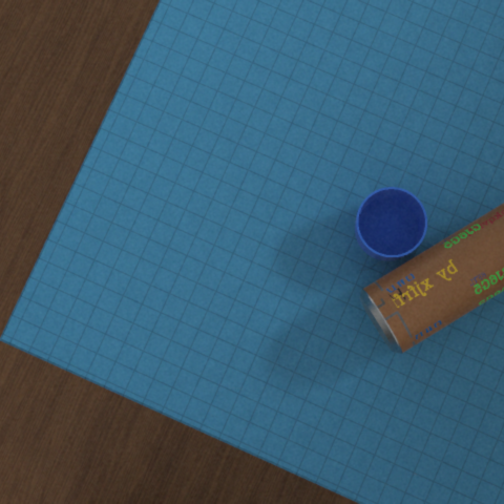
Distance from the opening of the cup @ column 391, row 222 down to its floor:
3.4 centimetres
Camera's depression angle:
83 deg
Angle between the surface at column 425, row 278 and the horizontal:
22 deg
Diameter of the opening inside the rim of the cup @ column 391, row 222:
4.7 centimetres
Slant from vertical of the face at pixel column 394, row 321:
81 deg
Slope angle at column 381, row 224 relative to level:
0 deg
